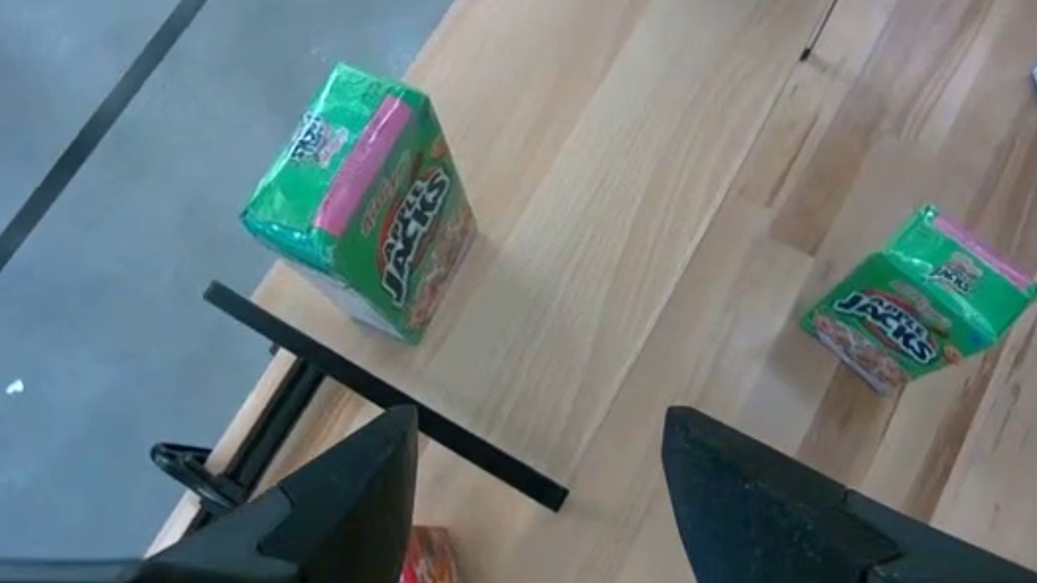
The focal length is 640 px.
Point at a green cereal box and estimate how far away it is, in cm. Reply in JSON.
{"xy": [927, 304], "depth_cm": 33.6}
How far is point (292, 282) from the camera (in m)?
0.343
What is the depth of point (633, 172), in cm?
33.9
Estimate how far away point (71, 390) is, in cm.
147.3
